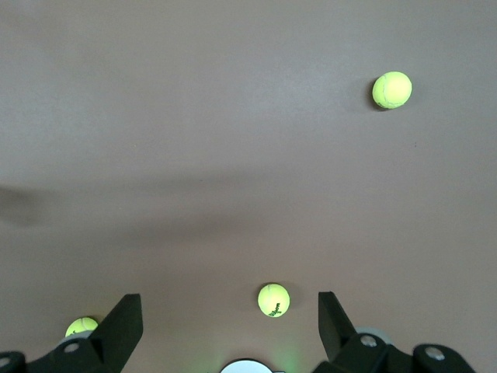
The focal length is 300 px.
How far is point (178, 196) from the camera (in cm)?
64.6
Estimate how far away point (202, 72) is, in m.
0.593
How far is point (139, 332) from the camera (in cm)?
15.1
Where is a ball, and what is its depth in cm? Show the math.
Location: (392, 88)
Endpoints: (391, 71), (391, 108)
Span in pixels = 108 - 71 = 37 px
True span ~ 6.5 cm
Depth = focal length * true span / span in pixels = 300 * 6.5 / 37 = 52.7 cm
